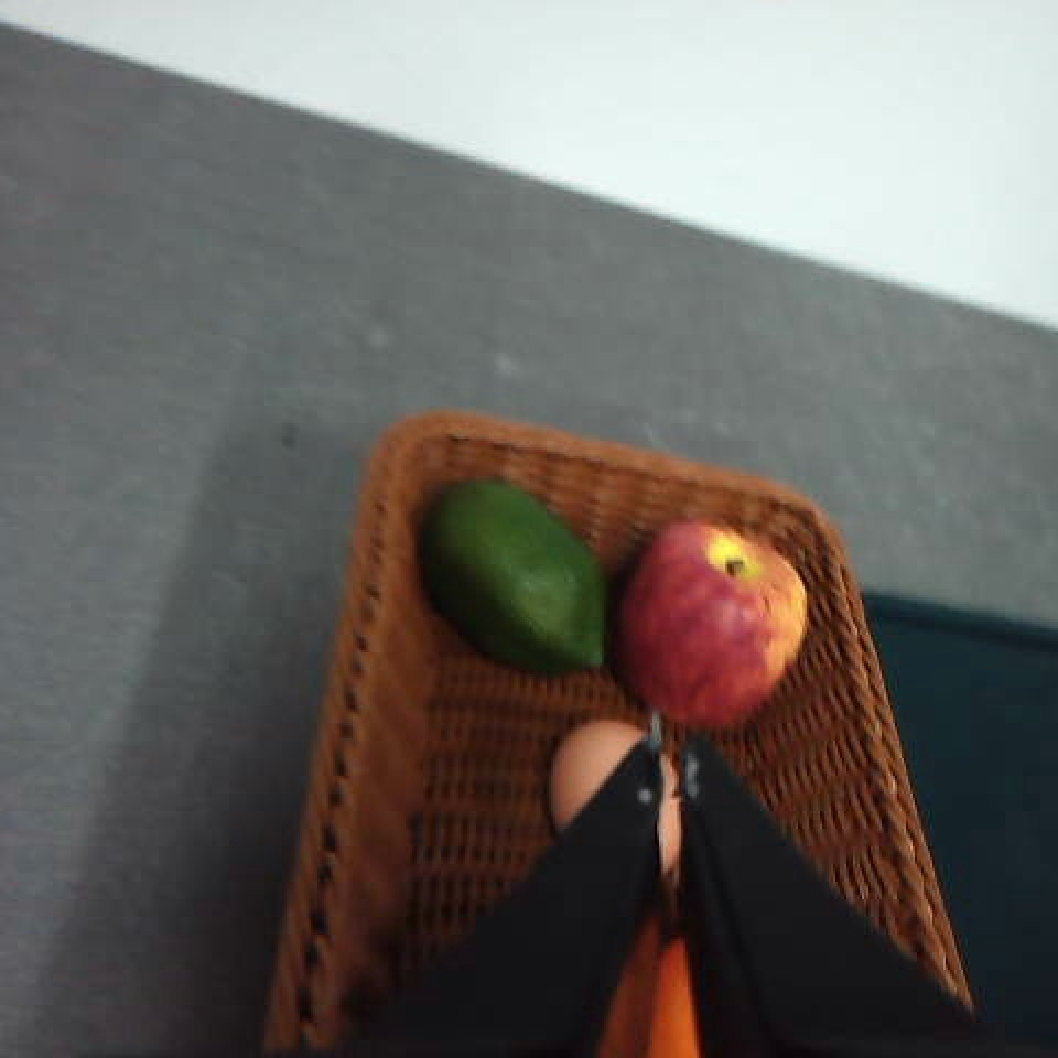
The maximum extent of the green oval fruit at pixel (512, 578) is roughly 8.4 centimetres.
